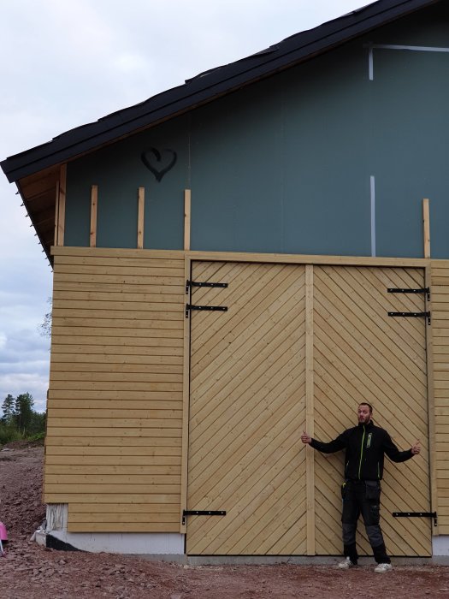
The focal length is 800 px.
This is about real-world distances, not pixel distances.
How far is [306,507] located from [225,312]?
7.96 feet

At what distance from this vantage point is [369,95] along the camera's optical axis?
394 inches

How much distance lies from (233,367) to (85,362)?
171 centimetres

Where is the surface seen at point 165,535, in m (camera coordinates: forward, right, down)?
(8.91, -0.66, 2.63)

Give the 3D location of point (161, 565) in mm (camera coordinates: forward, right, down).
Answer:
(8648, -686, 2878)

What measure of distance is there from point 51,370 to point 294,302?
2.94m

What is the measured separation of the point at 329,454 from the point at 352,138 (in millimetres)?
3878

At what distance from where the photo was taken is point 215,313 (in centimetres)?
941

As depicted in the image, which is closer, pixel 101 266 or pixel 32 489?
pixel 101 266

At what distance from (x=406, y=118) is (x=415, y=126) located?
5.7 inches

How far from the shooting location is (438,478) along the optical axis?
30.7 ft

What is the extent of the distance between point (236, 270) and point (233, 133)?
5.51ft

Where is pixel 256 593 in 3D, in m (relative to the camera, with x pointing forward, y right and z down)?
(7.61, 0.31, 2.80)

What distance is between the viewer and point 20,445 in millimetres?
23328

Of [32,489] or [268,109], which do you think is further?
[32,489]

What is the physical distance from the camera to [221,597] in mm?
7426

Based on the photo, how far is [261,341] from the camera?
9.43 meters

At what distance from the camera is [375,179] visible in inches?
388

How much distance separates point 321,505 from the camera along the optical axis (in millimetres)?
9203

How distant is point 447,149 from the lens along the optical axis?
10.1m
